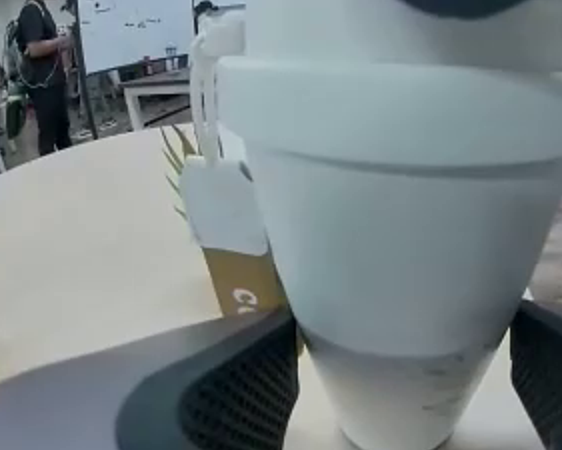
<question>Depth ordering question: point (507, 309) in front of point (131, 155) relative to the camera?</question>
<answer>yes</answer>
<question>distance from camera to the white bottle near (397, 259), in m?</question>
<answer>~0.044 m</answer>
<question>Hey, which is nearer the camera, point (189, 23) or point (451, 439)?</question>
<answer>point (451, 439)</answer>
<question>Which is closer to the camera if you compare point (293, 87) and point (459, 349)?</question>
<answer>point (293, 87)</answer>
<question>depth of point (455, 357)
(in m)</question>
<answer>~0.060 m</answer>
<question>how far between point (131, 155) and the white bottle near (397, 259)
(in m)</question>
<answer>~0.685 m</answer>
